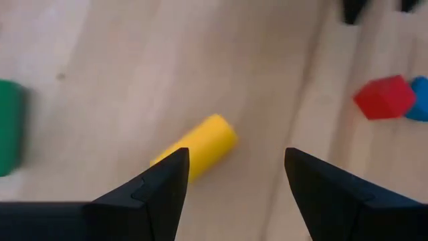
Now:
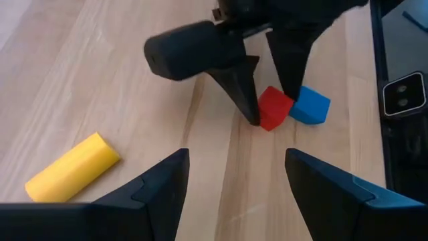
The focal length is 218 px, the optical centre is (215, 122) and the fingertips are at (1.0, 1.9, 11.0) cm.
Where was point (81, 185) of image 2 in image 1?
[207, 163]
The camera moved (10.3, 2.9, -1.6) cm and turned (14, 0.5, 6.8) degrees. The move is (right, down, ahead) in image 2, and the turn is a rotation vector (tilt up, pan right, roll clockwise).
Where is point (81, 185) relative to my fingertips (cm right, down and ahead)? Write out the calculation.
Same point in image 1: (207, 163)
Lens distortion: small
With the camera's turn undone = (207, 163) rotated by (-14, -0.5, -6.8) degrees = (213, 223)
Disparity in x = 213 - 81 = 132 px
Pixels from centre = 213 - 215 = -2 px
Depth = (focal length · move right - pixels from centre · move ahead) / disparity = (218 · 10.3 - (-2) · (-1.6)) / 132 = (2245.4 - 3.2) / 132 = 2242.2 / 132 = 17.0 cm
Right of the camera ≈ -10.6 cm
Down from the camera ≈ 4.9 cm
Offset = (right, down, depth) - fingertips = (-10.6, 4.9, 17.0) - (1.0, 1.9, 11.0) = (-11.6, 3.0, 6.0) cm
Between the fingers? no
